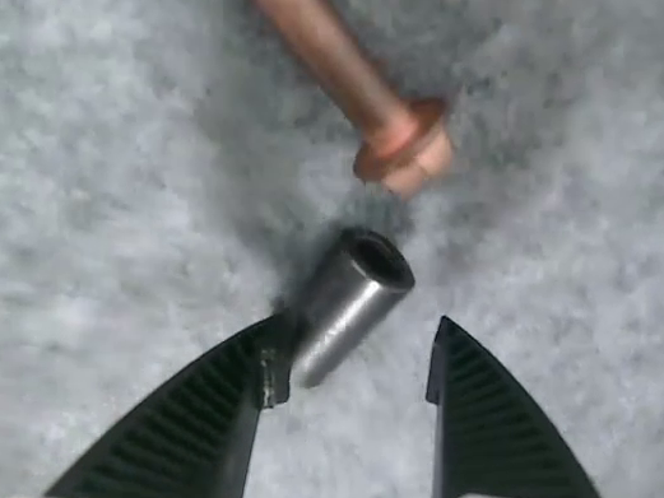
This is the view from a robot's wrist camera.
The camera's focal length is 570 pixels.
How far into the scene is point (516, 399), counting from the camera?
1) 48.5 cm 2) 106.7 cm 3) 10.0 cm 4) 22.1 cm
Answer:
3
How far away does point (390, 494) sit from the point where this was shot?
1) 81.9 cm 2) 8.1 cm 3) 17.6 cm 4) 37.9 cm
Answer:
3
Give me the depth of point (419, 299).
1) 13.5 cm 2) 7.2 cm 3) 47.5 cm 4) 25.4 cm
Answer:
1
Range to point (97, 493)?
1) 8.1 cm 2) 16.7 cm 3) 3.9 cm
Answer:
1
how far away is point (302, 492) from the camera in this shot
1) 37.1 cm 2) 17.2 cm
Answer:
2
Tell me the distance from the viewpoint to point (37, 292).
1) 4.9 cm 2) 12.7 cm 3) 20.6 cm 4) 7.9 cm
Answer:
2
How far from the camera would you say point (235, 84) is?
1) 21.5 cm 2) 10.5 cm 3) 43.7 cm 4) 5.2 cm
Answer:
2
